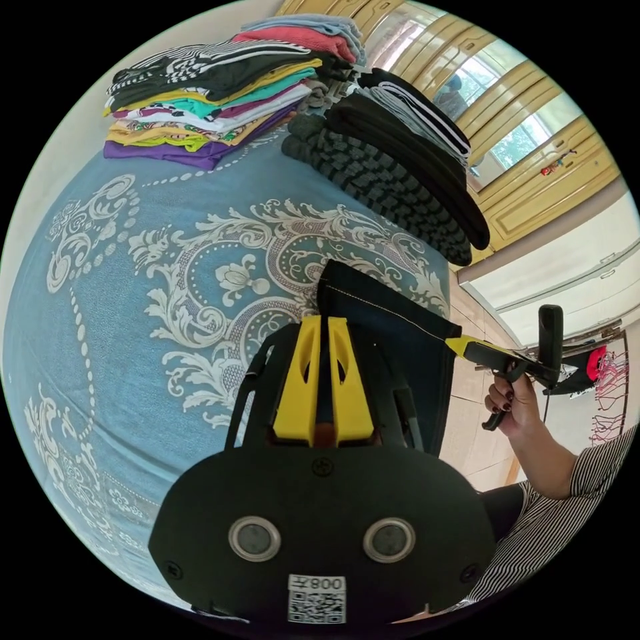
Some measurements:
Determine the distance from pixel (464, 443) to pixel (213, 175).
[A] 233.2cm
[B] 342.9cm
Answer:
A
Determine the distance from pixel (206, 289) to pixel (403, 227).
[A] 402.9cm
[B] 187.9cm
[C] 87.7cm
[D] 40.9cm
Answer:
D
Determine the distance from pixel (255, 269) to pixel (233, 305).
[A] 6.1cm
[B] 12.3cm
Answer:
A
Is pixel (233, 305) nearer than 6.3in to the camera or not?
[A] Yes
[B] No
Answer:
B
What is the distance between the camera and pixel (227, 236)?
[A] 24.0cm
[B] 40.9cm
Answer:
A
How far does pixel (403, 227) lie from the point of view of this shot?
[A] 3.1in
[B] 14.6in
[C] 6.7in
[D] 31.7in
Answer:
B
